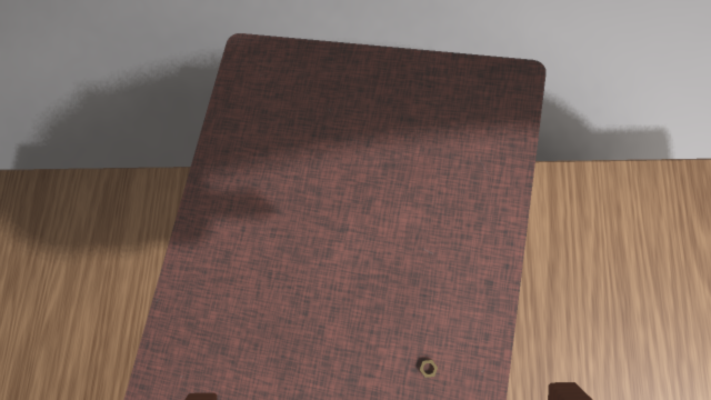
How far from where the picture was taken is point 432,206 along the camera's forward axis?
0.442 metres

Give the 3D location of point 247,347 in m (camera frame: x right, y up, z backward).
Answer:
(-0.096, -0.130, -0.436)

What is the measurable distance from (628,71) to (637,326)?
89.1 cm

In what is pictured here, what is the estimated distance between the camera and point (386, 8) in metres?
1.236

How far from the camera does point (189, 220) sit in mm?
476

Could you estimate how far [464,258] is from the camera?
1.396 feet

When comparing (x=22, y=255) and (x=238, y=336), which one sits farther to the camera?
(x=22, y=255)

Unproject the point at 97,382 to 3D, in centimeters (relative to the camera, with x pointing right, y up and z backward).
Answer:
(-23.6, -16.7, -45.0)

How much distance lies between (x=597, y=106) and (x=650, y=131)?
120 millimetres

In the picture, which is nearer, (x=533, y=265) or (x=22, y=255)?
(x=533, y=265)

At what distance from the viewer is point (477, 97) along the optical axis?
18.16 inches

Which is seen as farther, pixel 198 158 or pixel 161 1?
pixel 161 1

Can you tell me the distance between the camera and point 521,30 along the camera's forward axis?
1.163 m

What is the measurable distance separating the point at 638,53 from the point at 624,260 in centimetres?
89.4

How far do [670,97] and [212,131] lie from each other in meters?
1.017

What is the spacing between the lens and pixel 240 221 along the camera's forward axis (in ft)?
1.532

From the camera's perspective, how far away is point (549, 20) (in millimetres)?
1158
